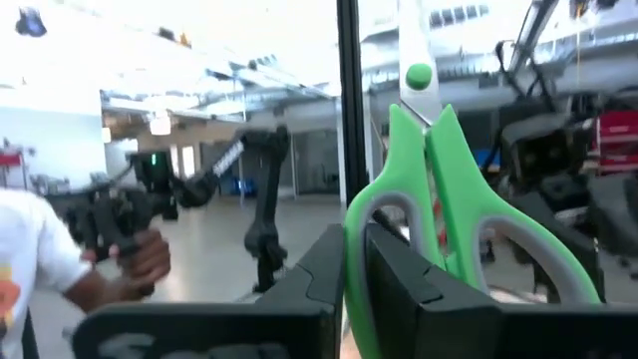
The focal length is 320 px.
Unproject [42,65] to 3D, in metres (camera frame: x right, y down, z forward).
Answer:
(-3.349, -1.392, 3.838)

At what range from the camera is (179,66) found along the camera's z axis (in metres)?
4.414

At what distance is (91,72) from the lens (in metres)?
4.349

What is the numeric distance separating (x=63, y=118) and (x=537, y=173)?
527.4 centimetres

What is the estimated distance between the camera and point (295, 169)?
219.18 inches

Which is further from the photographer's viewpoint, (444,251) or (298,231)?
(298,231)

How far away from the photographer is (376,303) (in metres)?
0.086

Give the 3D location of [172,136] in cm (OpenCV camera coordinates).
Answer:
(-235.6, -71.6, 512.0)

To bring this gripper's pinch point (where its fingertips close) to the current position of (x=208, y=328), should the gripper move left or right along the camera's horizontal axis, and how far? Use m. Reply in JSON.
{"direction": "left", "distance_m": 0.023}

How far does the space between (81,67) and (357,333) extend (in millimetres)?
5401

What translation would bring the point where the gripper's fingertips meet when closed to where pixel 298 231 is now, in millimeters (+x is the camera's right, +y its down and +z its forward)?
(-314, 680, 4332)

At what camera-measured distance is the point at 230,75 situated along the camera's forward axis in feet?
15.303

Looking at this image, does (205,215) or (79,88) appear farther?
(205,215)

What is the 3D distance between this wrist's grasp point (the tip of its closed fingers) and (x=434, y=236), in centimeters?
2.6

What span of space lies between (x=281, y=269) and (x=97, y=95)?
16.226 feet

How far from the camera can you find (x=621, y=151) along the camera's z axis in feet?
10.802

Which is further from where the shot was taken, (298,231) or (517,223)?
(298,231)

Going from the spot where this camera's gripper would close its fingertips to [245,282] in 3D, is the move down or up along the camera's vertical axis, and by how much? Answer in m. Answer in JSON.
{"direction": "down", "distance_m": 0.971}

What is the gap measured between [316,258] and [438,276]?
28 mm

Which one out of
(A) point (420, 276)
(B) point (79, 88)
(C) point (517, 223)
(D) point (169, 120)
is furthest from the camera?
(D) point (169, 120)

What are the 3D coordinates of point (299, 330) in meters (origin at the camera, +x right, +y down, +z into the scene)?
(-0.002, 0.016, 0.035)

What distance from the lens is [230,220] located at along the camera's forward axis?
17.331ft

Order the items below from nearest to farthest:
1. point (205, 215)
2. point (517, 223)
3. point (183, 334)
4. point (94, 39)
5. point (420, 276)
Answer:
1. point (183, 334)
2. point (420, 276)
3. point (517, 223)
4. point (94, 39)
5. point (205, 215)

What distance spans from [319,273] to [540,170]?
0.944 feet

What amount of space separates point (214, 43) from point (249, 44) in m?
0.427

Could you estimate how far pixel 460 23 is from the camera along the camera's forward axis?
3596mm

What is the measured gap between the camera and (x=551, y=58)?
4.060 meters
